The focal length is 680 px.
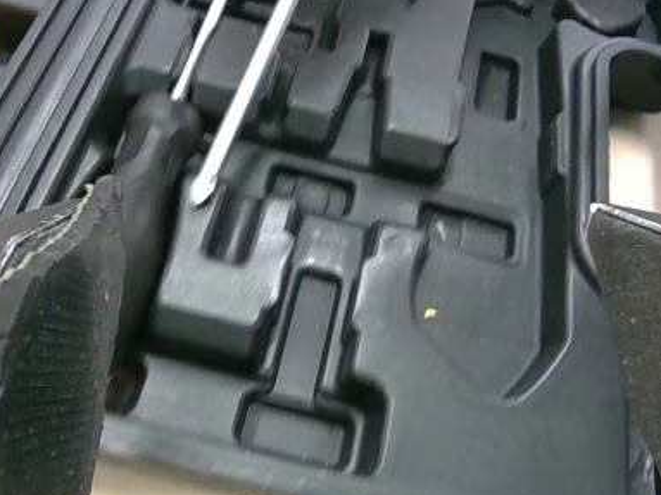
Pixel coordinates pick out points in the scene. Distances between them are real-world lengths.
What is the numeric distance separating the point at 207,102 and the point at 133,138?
27 millimetres

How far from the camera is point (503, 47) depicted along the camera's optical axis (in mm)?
244

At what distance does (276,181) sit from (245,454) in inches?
3.26

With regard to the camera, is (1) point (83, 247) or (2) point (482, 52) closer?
(1) point (83, 247)

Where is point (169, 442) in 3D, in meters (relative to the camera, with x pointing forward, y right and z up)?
(0.141, -0.034, -0.041)

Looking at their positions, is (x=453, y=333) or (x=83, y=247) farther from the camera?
(x=453, y=333)

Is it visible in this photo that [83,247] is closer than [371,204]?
Yes

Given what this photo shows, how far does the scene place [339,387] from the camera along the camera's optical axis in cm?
16.4

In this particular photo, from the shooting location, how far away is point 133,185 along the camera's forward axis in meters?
0.18

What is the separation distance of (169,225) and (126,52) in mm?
64

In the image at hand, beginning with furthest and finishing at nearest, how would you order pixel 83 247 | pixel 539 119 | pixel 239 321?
pixel 539 119 > pixel 239 321 > pixel 83 247

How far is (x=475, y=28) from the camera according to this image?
0.25 meters

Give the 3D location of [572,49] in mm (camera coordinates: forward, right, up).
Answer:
(235, 82, 68)

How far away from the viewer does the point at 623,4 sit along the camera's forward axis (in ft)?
0.85

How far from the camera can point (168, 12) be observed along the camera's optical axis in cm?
21.6

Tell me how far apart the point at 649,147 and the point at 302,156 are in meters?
0.12

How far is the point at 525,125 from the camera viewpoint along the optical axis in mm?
221

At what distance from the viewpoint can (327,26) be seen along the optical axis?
0.23m

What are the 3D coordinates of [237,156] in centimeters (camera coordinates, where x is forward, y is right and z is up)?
(19.9, -2.7, 2.7)

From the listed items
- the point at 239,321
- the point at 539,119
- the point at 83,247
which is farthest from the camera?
the point at 539,119

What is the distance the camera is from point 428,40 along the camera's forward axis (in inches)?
8.98

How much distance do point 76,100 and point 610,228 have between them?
148mm

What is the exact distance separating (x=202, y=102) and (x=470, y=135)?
0.271ft
